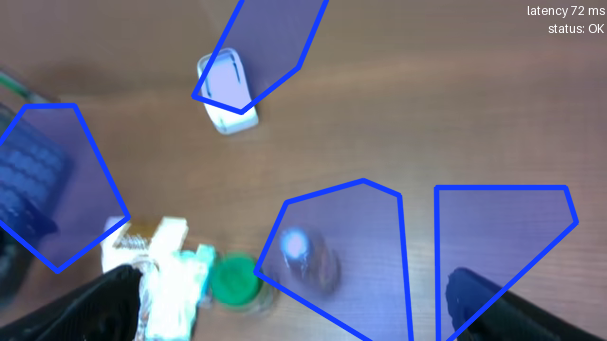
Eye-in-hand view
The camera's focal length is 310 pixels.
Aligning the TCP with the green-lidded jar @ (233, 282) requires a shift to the left.
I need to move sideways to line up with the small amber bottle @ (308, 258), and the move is 7 millimetres to the right.
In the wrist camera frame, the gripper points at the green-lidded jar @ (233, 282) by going down.
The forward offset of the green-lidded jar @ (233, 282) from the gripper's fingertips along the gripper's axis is 221 millimetres.
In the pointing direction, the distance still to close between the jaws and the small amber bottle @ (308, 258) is 179 millimetres.
